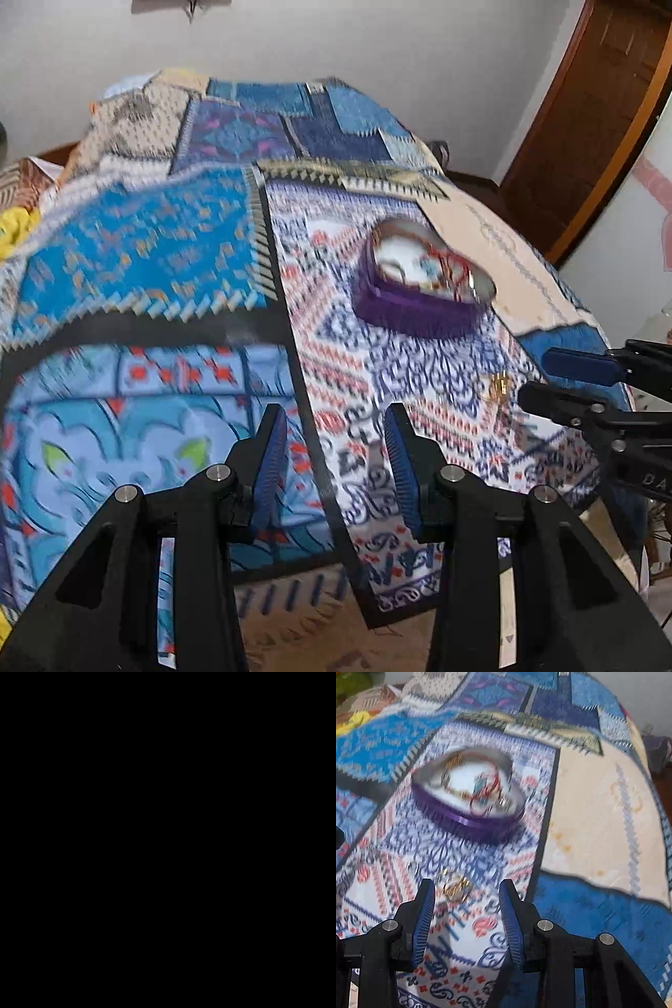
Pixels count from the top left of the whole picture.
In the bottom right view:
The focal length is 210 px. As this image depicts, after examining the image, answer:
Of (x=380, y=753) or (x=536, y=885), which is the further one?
(x=380, y=753)

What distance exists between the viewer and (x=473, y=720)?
0.28m

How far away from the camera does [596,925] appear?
0.456 feet

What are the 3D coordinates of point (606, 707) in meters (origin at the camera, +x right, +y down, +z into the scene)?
(0.348, -0.401, 0.509)

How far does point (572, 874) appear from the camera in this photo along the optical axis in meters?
0.17

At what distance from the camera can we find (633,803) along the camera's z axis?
241 millimetres

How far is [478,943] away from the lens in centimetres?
12.4

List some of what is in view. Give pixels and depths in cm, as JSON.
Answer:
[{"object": "purple heart-shaped box", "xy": [471, 799], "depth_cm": 17.2}, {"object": "patchwork-covered bed", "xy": [590, 799], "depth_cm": 23.2}]

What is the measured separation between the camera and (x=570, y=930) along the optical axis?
13.4cm

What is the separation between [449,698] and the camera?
1.515 ft

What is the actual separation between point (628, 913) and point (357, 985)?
0.21 metres

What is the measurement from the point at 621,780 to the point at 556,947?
0.912 feet

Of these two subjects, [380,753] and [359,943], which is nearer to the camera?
[359,943]

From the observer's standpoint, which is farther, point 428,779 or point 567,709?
point 567,709

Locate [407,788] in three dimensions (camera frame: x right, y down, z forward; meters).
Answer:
(-0.106, -0.058, 0.211)

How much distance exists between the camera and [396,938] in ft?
0.21

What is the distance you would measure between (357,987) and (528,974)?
109 mm

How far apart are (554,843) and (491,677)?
595mm
